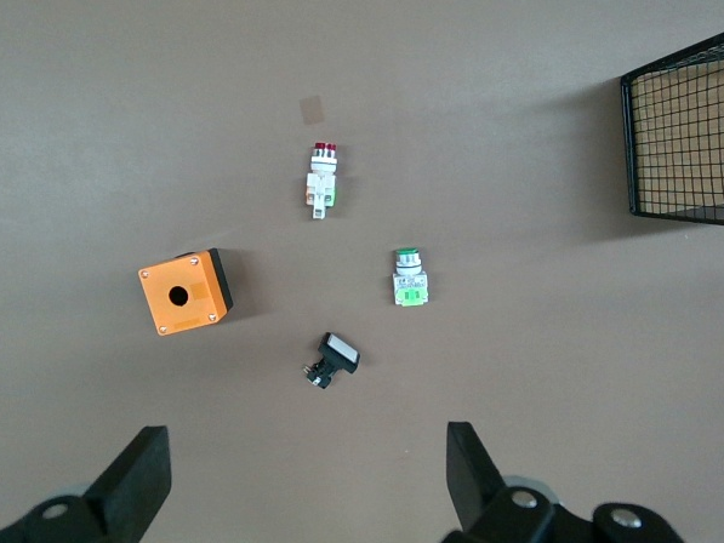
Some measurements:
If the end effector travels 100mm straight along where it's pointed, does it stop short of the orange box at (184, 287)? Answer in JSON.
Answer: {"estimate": true}
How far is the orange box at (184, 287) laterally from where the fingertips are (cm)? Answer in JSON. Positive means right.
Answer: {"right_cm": -15.7}
